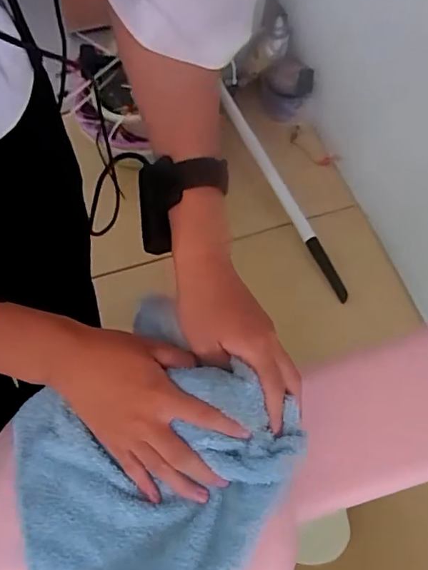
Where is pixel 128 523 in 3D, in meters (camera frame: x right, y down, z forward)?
(-0.067, 0.189, 0.368)

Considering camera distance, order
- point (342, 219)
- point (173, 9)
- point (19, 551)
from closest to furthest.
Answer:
point (173, 9)
point (19, 551)
point (342, 219)

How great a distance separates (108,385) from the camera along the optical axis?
361 mm

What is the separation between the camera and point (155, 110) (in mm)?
406

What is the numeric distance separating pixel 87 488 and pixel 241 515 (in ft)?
0.412

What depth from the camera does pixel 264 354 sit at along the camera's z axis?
383 millimetres

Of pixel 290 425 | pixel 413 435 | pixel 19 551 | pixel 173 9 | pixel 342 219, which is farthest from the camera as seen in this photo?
pixel 342 219

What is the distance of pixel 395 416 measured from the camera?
0.582 metres

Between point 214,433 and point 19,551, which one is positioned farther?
point 19,551

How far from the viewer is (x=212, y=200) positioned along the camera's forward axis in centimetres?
40.1

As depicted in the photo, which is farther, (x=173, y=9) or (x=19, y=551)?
(x=19, y=551)

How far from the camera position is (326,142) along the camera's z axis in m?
1.511

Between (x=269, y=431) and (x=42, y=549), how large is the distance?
0.203 meters

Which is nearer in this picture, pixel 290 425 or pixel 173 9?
pixel 173 9

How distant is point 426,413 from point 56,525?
41.7cm

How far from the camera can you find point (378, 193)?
4.358 feet

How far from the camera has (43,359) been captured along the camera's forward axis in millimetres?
344

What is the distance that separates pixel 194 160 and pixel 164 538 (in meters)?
0.288

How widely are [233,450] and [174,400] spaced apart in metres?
0.060

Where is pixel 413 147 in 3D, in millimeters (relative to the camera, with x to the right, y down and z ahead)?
(436, -286, 1232)

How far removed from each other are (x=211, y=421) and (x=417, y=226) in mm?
977

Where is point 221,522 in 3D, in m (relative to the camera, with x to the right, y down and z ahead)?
(0.006, 0.184, 0.364)

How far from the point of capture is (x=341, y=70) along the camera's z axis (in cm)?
139.5
